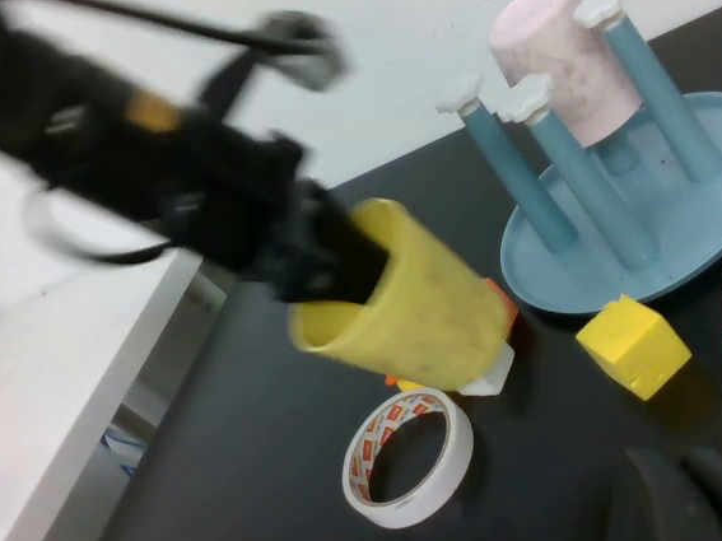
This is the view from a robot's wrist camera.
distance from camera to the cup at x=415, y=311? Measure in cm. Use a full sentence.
The depth of the cup at x=415, y=311 is 36.3 centimetres.
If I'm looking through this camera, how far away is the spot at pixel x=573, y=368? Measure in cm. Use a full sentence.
The spot at pixel x=573, y=368 lies at roughly 41.5 centimetres from the camera.
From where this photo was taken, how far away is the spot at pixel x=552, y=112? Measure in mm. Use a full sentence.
The spot at pixel x=552, y=112 has a depth from the camera of 366 millimetres.
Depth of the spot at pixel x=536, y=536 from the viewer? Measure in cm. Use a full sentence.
The spot at pixel x=536, y=536 sits 36.5 centimetres from the camera.
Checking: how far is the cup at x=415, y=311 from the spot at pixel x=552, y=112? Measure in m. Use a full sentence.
Taking depth into account, the cup at x=415, y=311 and the spot at pixel x=552, y=112 are 0.113 metres apart.
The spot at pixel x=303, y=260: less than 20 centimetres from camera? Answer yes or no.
no
